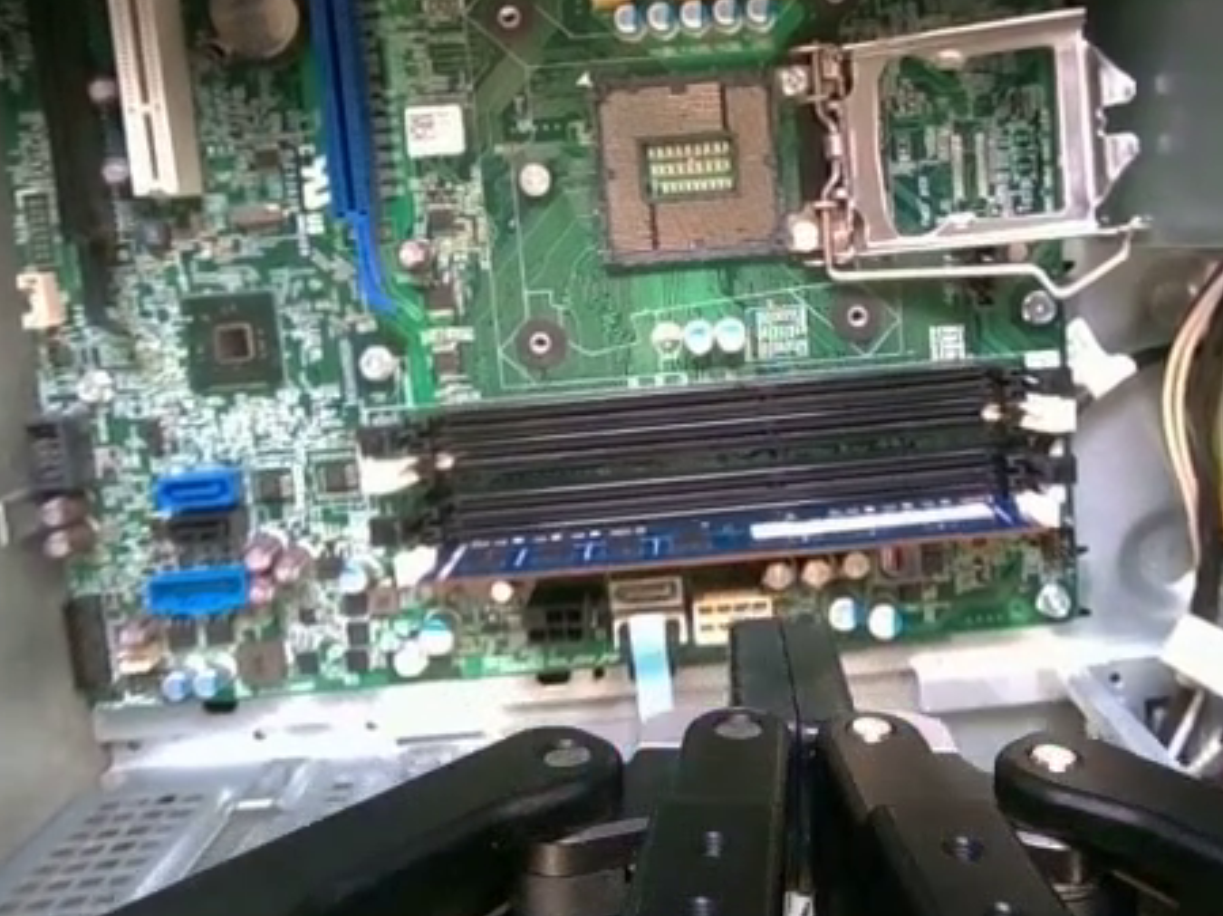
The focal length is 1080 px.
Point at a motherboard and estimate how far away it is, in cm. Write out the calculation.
Location: (558, 159)
Edges: (15, 205), (1100, 126)
Apparent size = √((1100 − 15)² + (205 − 126)²) = 1088 px
Actual size ≈ 24.6 cm
Distance = focal length × actual size ÷ apparent size = 1080 × 24.6 ÷ 1088 = 24.4 cm
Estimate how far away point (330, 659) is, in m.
0.262
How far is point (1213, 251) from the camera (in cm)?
25.8
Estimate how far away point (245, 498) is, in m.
0.256
